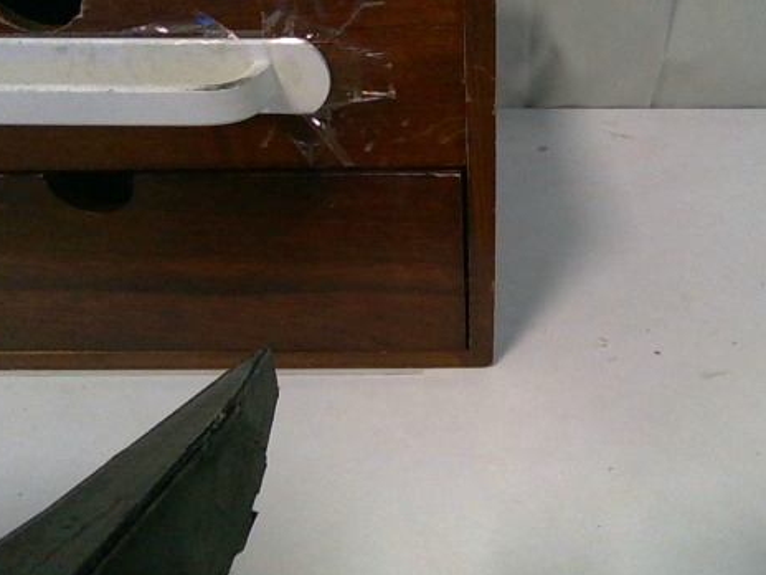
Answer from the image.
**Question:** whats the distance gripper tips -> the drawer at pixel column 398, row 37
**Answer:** Around 17.9 cm.

